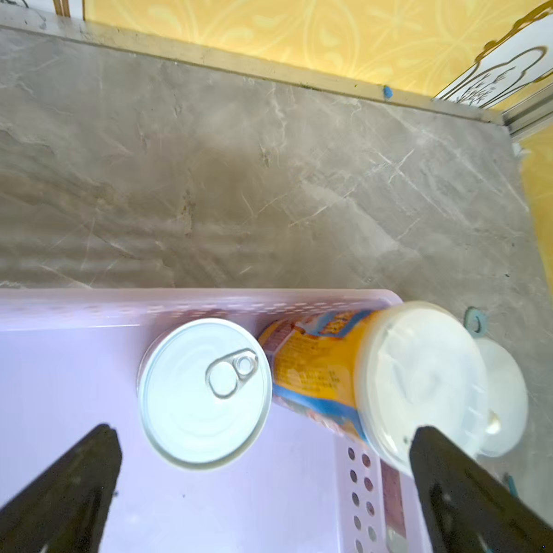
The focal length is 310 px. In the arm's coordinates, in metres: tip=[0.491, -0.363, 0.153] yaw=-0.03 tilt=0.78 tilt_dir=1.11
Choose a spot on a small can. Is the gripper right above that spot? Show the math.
Small can: at (204, 371)
Going straight down, the gripper lands at: (201, 398)
Error right in the picture: about 0.002 m
Error up in the picture: about 0.014 m
Picture right, in the arm's axes = (cos(yaw), sin(yaw)) = (cos(-0.03), sin(-0.03)) = (1.000, -0.030)
Picture up, in the arm's axes = (-sin(yaw), cos(yaw)) = (0.030, 1.000)
Move = error right * picture right + error up * picture up = 0.002 * (1.000, -0.030) + 0.014 * (0.030, 1.000) = (0.002, 0.014) m
Goal = tip + move = (0.491, -0.363) + (0.002, 0.014) = (0.493, -0.349) m
Length of the move = sqrt(0.002^2 + 0.014^2) = 0.014 m
Lined up (within 0.02 m)? 0.014 < 0.02, so yes
